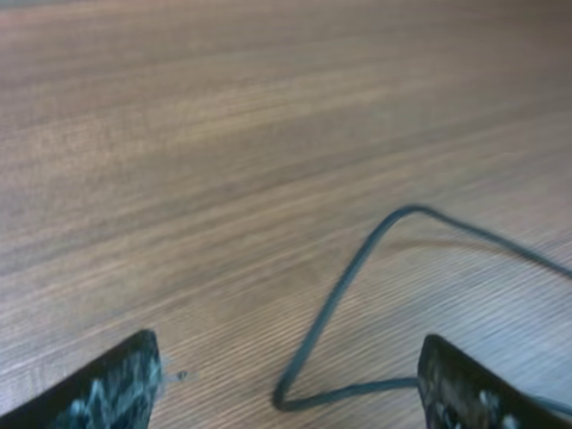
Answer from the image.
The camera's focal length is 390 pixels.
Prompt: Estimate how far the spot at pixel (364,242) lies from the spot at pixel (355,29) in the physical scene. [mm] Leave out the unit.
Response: 223

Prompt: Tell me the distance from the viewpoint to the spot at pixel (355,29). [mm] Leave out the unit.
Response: 348

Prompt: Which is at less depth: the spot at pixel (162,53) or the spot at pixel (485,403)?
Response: spot at pixel (485,403)

